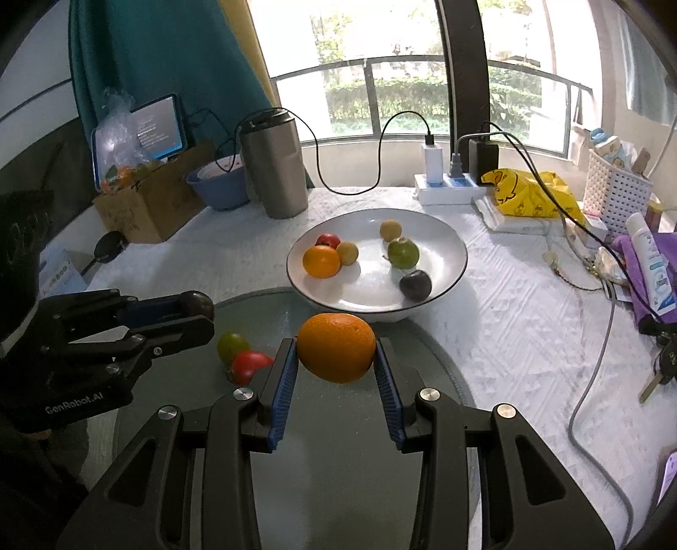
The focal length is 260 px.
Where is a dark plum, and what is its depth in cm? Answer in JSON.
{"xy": [416, 285], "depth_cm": 20.6}
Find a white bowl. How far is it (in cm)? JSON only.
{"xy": [459, 254], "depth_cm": 22.7}
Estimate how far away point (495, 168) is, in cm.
31.2
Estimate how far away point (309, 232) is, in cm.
29.5
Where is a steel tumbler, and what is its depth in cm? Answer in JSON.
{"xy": [275, 169], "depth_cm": 34.9}
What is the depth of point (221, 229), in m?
0.41
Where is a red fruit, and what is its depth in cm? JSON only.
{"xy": [328, 240], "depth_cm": 27.5}
